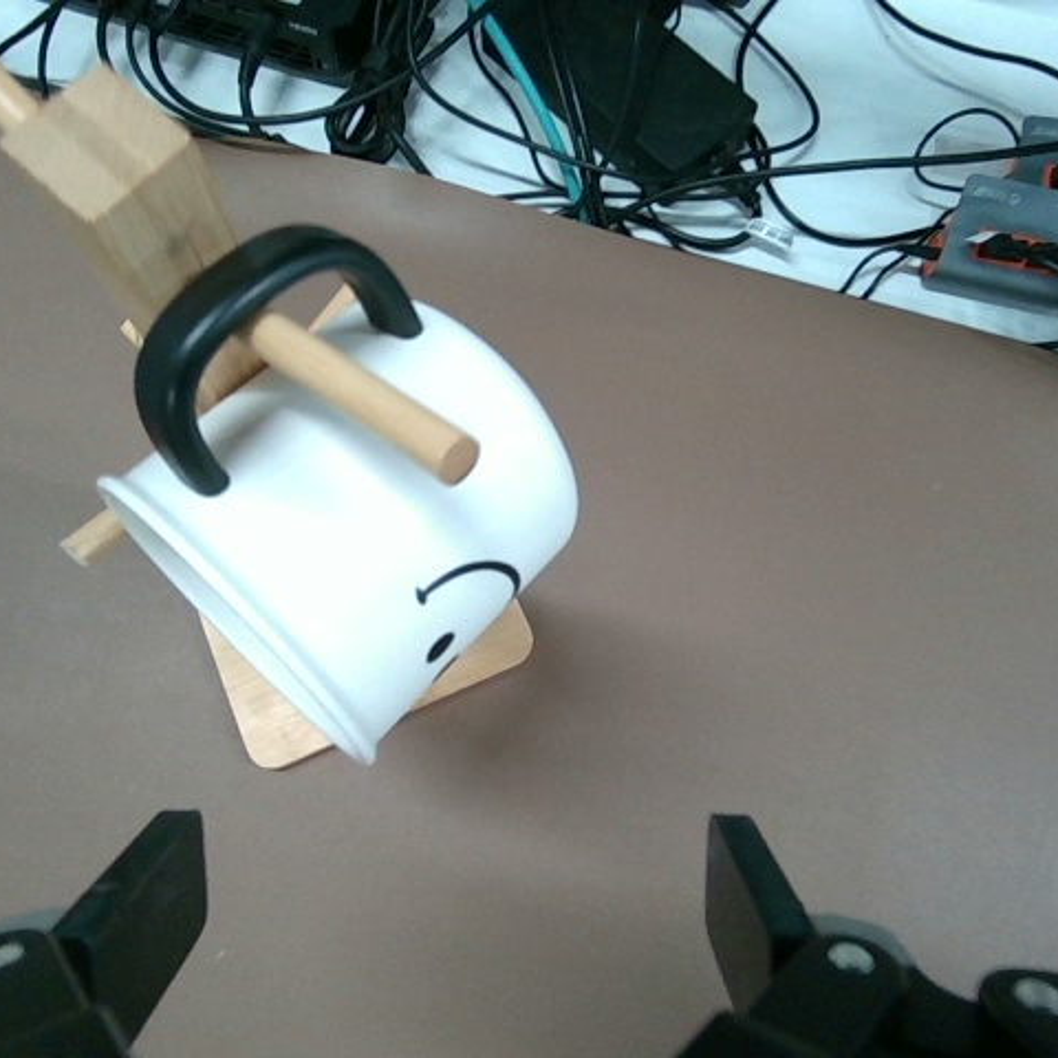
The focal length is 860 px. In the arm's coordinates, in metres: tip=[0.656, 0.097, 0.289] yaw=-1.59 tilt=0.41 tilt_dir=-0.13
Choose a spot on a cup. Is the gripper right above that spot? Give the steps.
Cup: at (351, 554)
Spot straight below the gripper: (468, 837)
Error right in the image ~ -0.022 m
Error up in the image ~ 0.060 m
Image right, in the arm's axes = (cos(yaw), sin(yaw)) = (cos(-1.59), sin(-1.59)) = (-0.019, -1.000)
Image up, in the arm's axes = (-sin(yaw), cos(yaw)) = (1.000, -0.019)
Move = error right * image right + error up * image up = -0.022 * (-0.019, -1.000) + 0.060 * (1.000, -0.019) = (0.060, 0.021) m
New position = tip + move = (0.656, 0.097) + (0.060, 0.021) = (0.716, 0.118) m
Distance to move = sqrt(0.060**2 + 0.021**2) = 0.064 m
Lined up (within 0.02 m)? 0.064 >= 0.02, so no
